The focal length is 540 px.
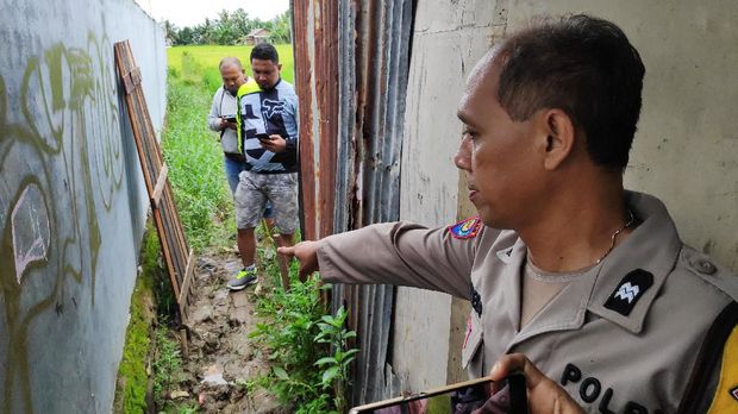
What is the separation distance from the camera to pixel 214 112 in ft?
17.1

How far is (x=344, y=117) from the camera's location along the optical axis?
2.88 metres

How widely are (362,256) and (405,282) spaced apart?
5.9 inches

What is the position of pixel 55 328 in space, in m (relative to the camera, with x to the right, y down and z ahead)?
(-1.14, 0.44, 1.97)

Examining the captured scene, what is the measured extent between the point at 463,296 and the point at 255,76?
11.6ft

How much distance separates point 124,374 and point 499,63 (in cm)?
292

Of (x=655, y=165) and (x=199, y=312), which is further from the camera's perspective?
(x=199, y=312)

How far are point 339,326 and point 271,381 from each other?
0.92 m

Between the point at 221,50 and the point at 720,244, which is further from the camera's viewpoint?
the point at 221,50

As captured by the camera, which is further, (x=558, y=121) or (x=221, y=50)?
(x=221, y=50)

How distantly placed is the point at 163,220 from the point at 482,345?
12.2 ft

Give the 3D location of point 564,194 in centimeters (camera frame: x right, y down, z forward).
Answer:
(37, -2, 104)

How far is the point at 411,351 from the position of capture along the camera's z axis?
7.95 ft

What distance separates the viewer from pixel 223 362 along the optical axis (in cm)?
404

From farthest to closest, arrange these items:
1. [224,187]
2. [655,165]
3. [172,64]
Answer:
[172,64], [224,187], [655,165]

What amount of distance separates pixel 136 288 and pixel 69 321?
1.99 m

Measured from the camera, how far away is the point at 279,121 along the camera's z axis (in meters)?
4.53

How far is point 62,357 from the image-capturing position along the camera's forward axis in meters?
2.03

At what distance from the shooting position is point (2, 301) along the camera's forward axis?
1514 millimetres

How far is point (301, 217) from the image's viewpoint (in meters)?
4.43

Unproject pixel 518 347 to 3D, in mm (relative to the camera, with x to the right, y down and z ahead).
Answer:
(291, 275, 1058)

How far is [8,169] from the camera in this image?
5.40 ft

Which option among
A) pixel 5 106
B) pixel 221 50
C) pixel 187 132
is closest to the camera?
pixel 5 106
